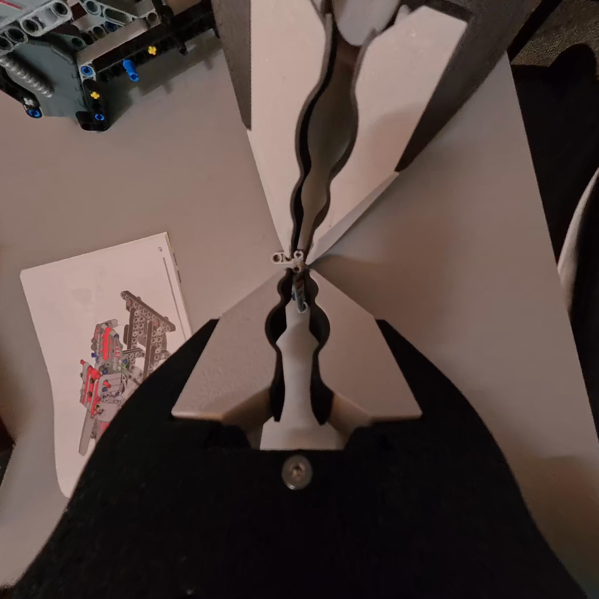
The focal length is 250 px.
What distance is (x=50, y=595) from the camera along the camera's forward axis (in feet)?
0.123

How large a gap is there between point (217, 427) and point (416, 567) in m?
0.046

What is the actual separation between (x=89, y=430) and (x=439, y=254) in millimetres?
283

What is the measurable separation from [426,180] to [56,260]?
0.270m

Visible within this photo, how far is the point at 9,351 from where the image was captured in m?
0.203

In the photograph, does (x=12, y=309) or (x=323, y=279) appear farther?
(x=12, y=309)

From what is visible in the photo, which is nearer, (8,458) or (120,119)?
(120,119)

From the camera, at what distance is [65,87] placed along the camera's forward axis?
0.150 meters

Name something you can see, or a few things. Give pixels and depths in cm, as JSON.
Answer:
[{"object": "table", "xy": [146, 181], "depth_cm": 17.8}, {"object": "booklet", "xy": [97, 324], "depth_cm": 19.2}, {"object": "tabletop", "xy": [181, 181], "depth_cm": 17.5}]

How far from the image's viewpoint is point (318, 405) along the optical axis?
7.8 cm

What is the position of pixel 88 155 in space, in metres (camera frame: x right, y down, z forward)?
(-0.152, -0.104, 0.181)

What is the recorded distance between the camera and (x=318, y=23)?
0.077 metres

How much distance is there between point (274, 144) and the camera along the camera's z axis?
101 mm

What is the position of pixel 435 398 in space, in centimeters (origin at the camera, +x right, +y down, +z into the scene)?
(3.7, 2.7, 6.9)

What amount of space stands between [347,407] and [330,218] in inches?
3.24

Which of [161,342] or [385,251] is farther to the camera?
[161,342]

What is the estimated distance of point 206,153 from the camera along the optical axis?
171 mm

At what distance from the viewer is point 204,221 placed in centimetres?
17.5
